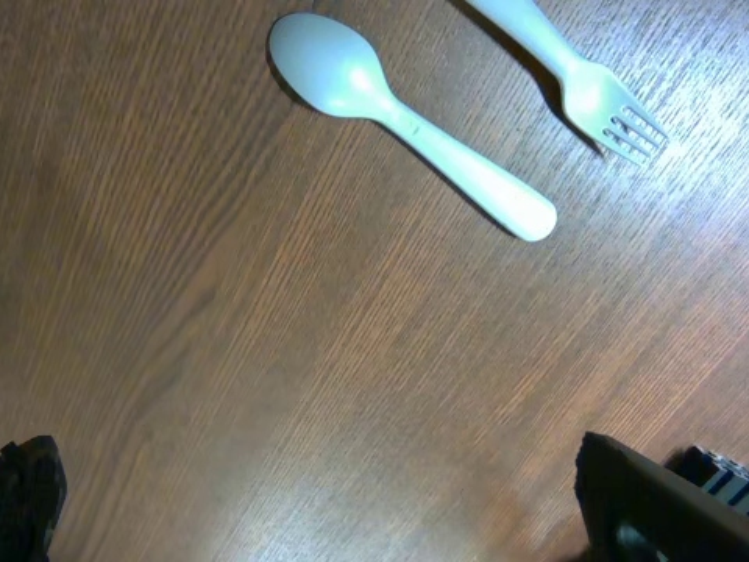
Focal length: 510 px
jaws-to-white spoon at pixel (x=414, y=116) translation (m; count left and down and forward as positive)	[-0.05, -0.04, +0.16]
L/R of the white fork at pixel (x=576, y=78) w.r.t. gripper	right
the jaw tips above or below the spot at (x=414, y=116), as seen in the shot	below
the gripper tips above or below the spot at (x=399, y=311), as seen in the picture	below
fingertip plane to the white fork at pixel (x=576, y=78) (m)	0.16
